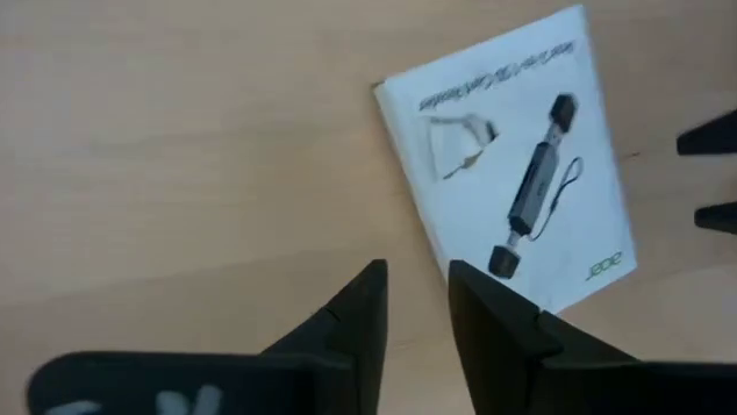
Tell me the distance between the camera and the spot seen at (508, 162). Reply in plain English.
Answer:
16.4 centimeters, roughly.
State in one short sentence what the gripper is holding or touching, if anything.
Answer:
The gripper doesn't appear to be holding anything.
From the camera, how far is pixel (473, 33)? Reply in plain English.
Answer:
Approximately 15.2 centimeters.
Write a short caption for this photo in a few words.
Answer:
White product box on a wooden surface
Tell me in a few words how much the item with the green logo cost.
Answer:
Can't tell its price from the photo.
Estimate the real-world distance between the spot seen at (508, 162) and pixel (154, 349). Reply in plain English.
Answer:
It's about 16.0 centimeters.
